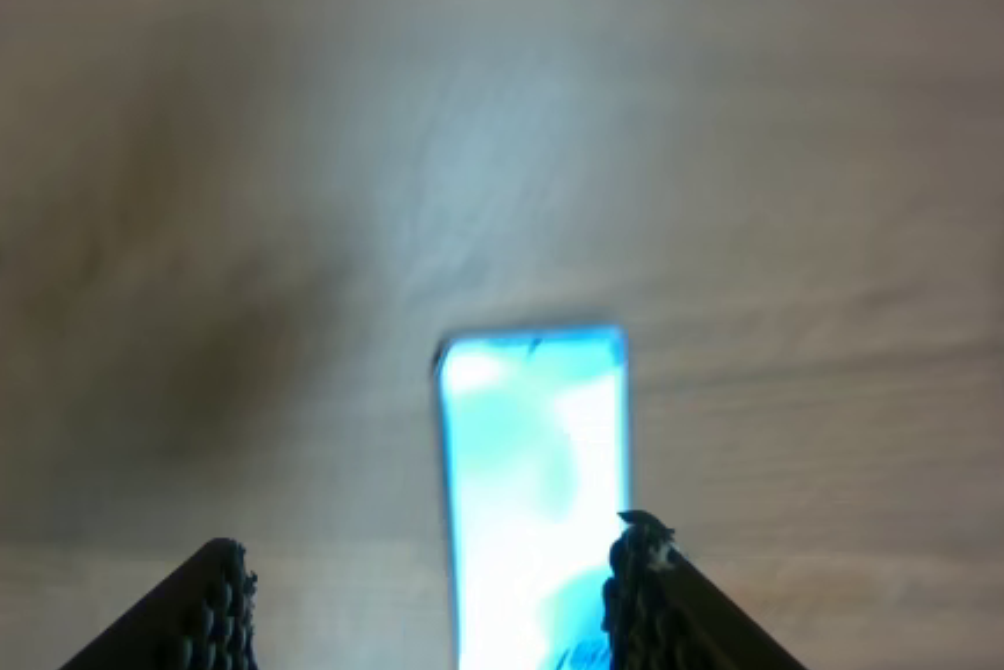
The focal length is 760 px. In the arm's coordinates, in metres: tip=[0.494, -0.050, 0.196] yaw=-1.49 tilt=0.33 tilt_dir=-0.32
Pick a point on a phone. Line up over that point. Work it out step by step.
Phone: pixel (534, 508)
Going straight down, the gripper lands at: (335, 318)
Gap right in the image ≈ 0.080 m
Gap up in the image ≈ -0.078 m
Image right, in the arm's axes = (cos(yaw), sin(yaw)) = (cos(-1.49), sin(-1.49)) = (0.081, -0.997)
Image up, in the arm's axes = (-sin(yaw), cos(yaw)) = (0.997, 0.081)
Move = gap right · image right + gap up · image up = 0.080 · (0.081, -0.997) + (-0.078) · (0.997, 0.081) = (-0.071, -0.086) m
Target = tip + move = (0.494, -0.050) + (-0.071, -0.086) = (0.423, -0.136) m
Distance to move = √((-0.071)² + (-0.086)²) = 0.112 m
Lined up before the move (within 0.02 m)? 0.112 ≥ 0.02, so no
